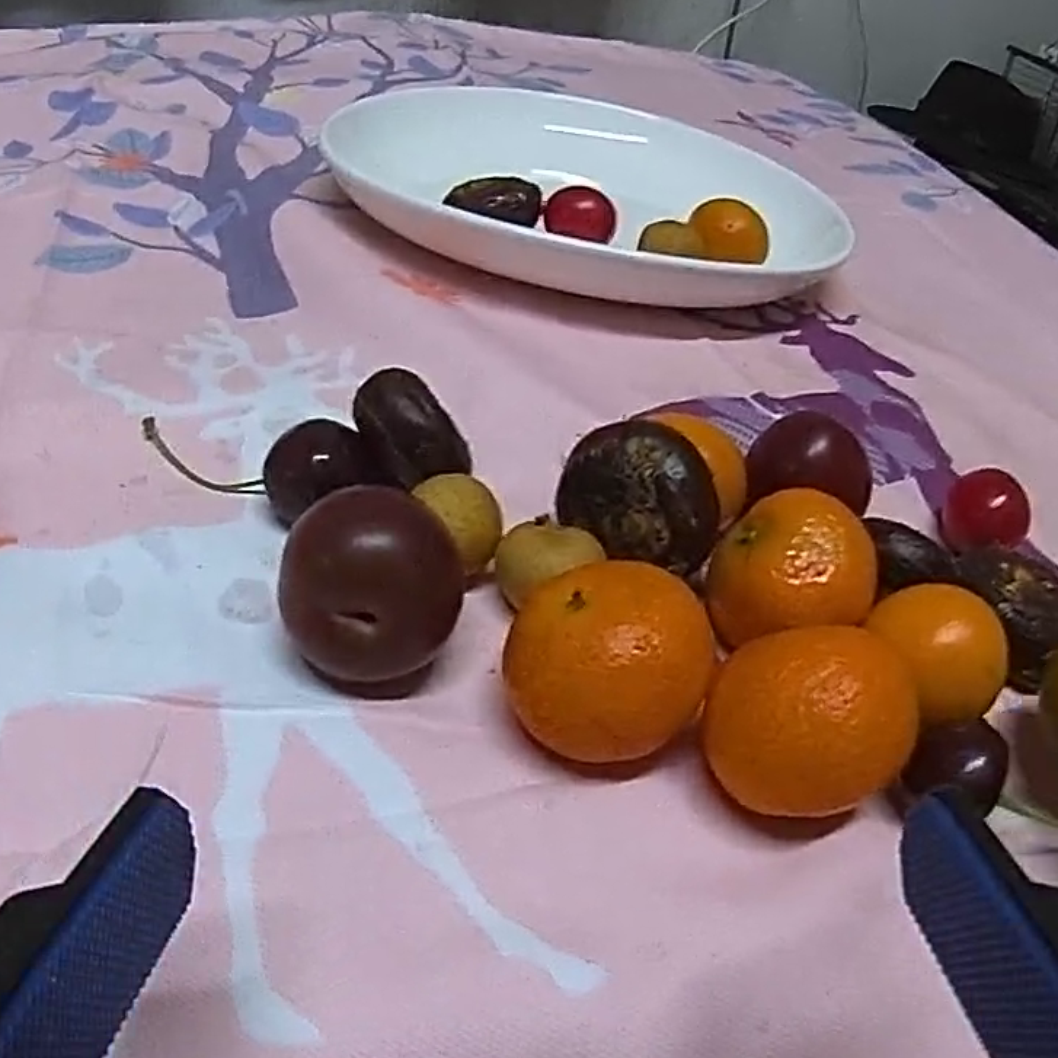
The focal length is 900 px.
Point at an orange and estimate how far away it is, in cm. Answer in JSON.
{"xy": [812, 722], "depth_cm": 16.2}
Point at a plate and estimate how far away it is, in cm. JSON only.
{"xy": [399, 150], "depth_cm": 41.5}
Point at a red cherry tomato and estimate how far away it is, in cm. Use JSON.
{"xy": [990, 511], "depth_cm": 25.8}
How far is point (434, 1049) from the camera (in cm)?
13.4
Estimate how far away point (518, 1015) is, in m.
0.142
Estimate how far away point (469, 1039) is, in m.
0.137
